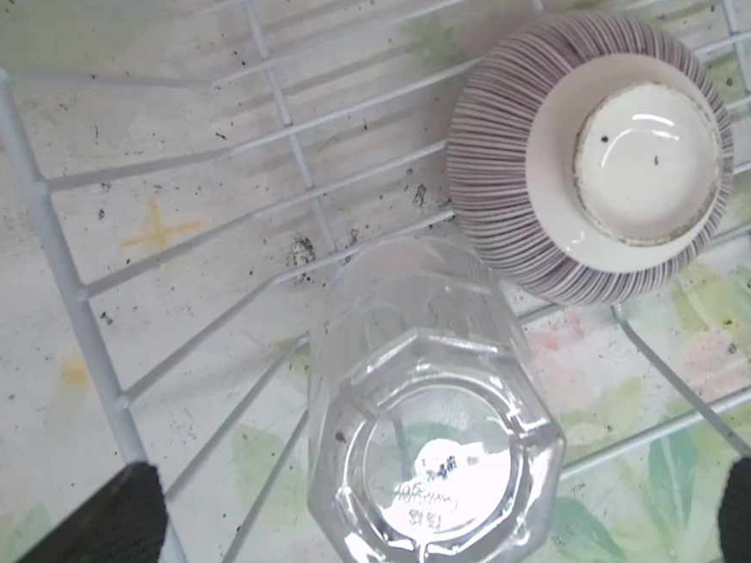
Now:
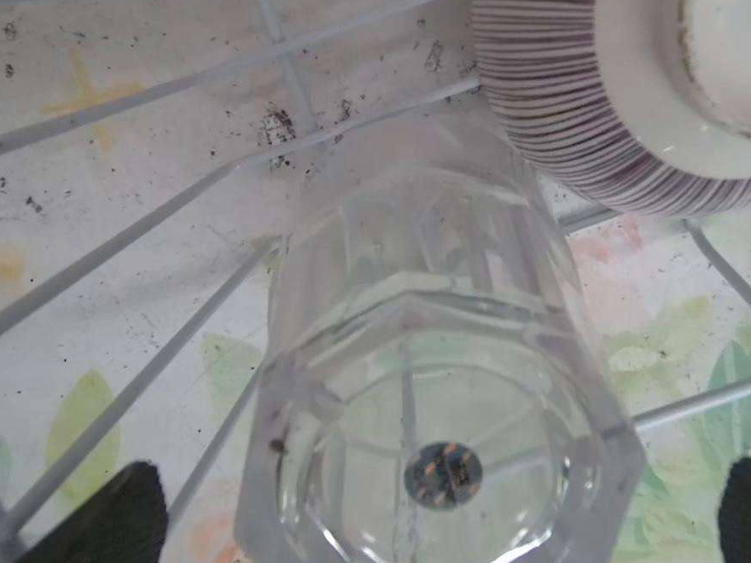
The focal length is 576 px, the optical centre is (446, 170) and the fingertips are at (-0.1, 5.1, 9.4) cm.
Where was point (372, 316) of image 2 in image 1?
[394, 350]
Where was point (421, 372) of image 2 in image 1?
[426, 389]
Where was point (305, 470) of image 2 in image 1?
[354, 458]
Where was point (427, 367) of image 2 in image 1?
[430, 386]
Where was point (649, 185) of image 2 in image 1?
[572, 279]
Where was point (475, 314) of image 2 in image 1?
[459, 350]
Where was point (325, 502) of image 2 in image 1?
[364, 487]
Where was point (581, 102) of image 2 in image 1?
[521, 224]
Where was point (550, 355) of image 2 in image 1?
[506, 377]
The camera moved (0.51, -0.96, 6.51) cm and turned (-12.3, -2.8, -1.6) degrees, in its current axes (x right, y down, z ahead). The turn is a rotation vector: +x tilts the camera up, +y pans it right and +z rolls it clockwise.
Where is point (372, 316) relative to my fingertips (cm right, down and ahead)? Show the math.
In image 1: (394, 350)
Lens distortion: small, but non-square pixels can throw off triangulation
Depth by eye ≈ 8.7 cm
Right of the camera = (x − centre x) × depth ÷ focal length = (372 − 446) × 8.7 ÷ 576 = -1.1 cm
Down from the camera = (y − centre y) × depth ÷ focal length = (316 − 170) × 8.7 ÷ 576 = 2.2 cm
From the fingertips = (right, down, depth) − fingertips = (-1.1, 2.2, 8.7) − (-0.1, 5.1, 9.4) = (-1.0, -2.9, -0.7) cm
Between the fingers? no
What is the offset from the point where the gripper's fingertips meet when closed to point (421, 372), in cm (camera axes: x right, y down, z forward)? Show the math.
In image 1: (426, 389)
Lens distortion: small
With the camera's turn undone = (426, 389) rotated by (12.3, 2.8, 1.6) degrees = (450, 256)
Shift in y = 256 − 372 = -116 px
Pixels from centre = 256 − 170 = 86 px
Depth = (focal length × move down − pixels from centre × move ahead) ÷ shift = (576 × (-0.96) − 86 × 6.51) ÷ (-116) = (-552.96 − 559.86) ÷ (-116) = -1112.82 ÷ (-116) = 9.6 cm
Right of the camera ≈ -0.4 cm
Down from the camera ≈ 3.1 cm
From the fingertips = (right, down, depth) − fingertips = (-0.4, 3.1, 9.6) − (-0.1, 5.1, 9.4) = (-0.3, -2.0, 0.2) cm
Between the fingers? maybe
